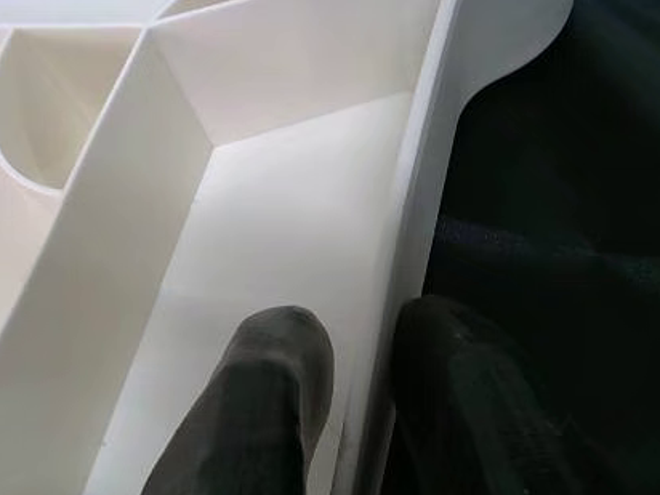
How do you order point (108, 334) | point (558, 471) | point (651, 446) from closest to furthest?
point (558, 471)
point (651, 446)
point (108, 334)

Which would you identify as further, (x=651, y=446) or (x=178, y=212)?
(x=178, y=212)

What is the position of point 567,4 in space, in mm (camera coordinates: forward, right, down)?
(142, 50, -51)

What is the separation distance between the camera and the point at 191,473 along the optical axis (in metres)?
0.061

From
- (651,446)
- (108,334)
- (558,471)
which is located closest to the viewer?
(558,471)

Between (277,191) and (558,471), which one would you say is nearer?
(558,471)

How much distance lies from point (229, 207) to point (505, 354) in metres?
0.095

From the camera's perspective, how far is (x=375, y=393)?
0.086 meters

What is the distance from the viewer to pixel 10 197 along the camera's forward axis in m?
0.140

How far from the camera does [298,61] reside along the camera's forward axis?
0.482 ft

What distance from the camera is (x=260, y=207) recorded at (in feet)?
0.501

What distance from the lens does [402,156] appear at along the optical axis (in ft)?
0.324

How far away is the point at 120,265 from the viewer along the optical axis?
136 mm

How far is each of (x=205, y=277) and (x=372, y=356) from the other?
0.071m

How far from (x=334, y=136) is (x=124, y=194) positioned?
50 millimetres

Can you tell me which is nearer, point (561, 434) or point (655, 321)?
point (561, 434)

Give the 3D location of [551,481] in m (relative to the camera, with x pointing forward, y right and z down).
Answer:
(0.058, 0.020, 0.021)

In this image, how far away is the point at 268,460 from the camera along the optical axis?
59 mm

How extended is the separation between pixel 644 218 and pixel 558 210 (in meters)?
0.015

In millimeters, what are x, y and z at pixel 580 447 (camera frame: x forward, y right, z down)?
(62, 24, 19)

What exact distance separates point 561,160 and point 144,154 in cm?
8.8

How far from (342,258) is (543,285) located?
0.128ft

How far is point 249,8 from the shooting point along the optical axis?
13.6 cm
